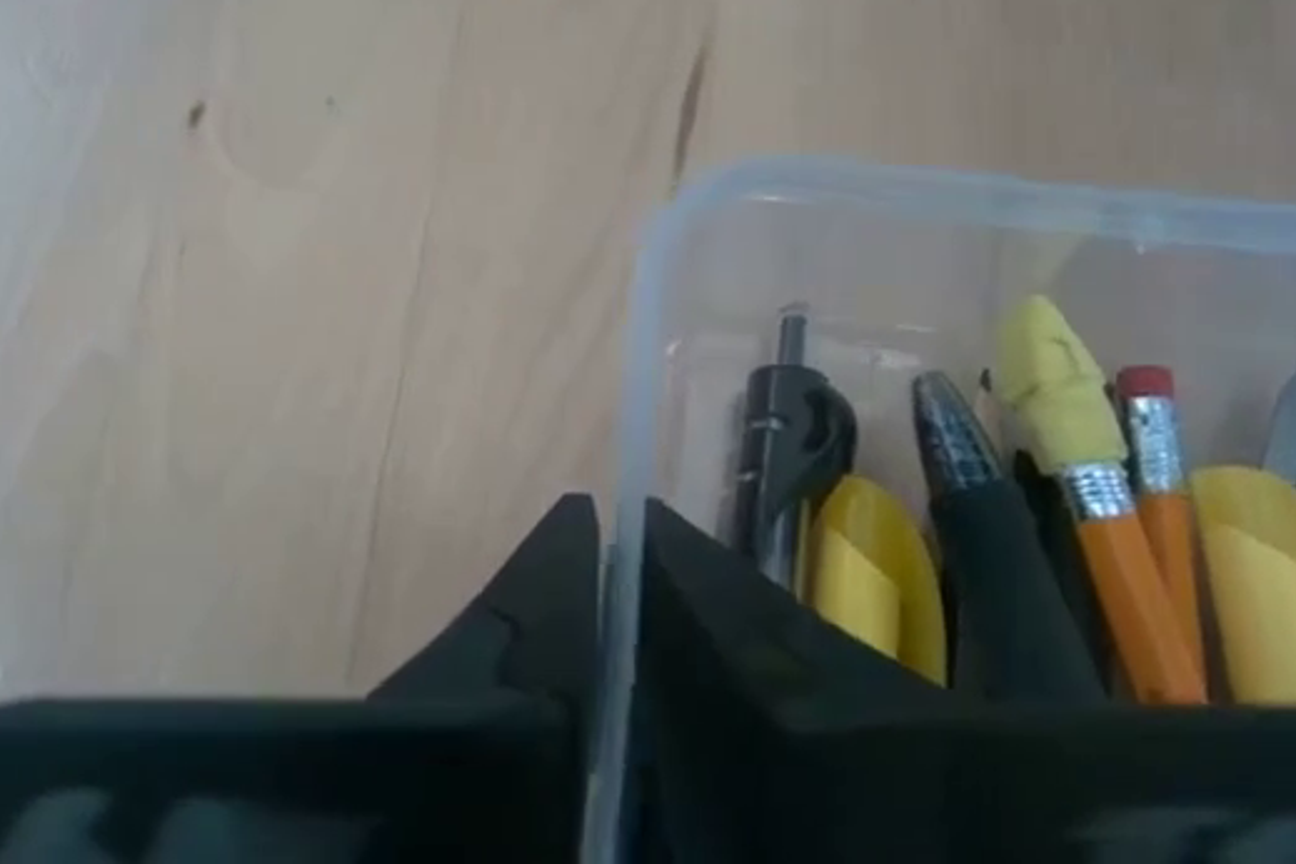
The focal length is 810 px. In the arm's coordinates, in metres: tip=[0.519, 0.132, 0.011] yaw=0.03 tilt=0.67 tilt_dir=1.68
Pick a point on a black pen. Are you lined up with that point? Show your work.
Black pen: pixel (985, 540)
Where the gripper would land, going straight down: (611, 556)
Offset right in the image: about 0.046 m
Offset up in the image: about 0.000 m
Image right, in the arm's axes = (cos(yaw), sin(yaw)) = (cos(0.03), sin(0.03)) = (1.000, 0.030)
Image up, in the arm's axes = (-sin(yaw), cos(yaw)) = (-0.030, 1.000)
Move = offset right * image right + offset up * image up = 0.046 * (1.000, 0.030) + 0.000 * (-0.030, 1.000) = (0.046, 0.001) m
New position = tip + move = (0.519, 0.132) + (0.046, 0.001) = (0.565, 0.133) m
Distance to move = sqrt(0.046^2 + 0.001^2) = 0.046 m
Lined up (within 0.02 m)? 0.046 >= 0.02, so no
